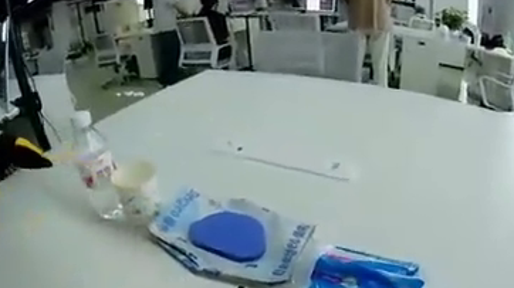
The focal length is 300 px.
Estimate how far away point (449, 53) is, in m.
3.89
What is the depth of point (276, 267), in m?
0.34
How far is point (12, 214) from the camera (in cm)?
47.7
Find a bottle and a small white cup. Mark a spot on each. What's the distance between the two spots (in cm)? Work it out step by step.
Bottle: pixel (95, 165), depth: about 40.4 cm
Small white cup: pixel (145, 207), depth: about 41.3 cm
Offset in the image plane: about 9.7 cm
Depth offset = 41.3 - 40.4 = 0.9 cm
Distance = sqrt(offset in the image plane^2 + depth offset^2) = sqrt(9.7^2 + 0.9^2) = 9.7 cm
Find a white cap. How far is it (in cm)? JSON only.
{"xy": [83, 119], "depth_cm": 38.4}
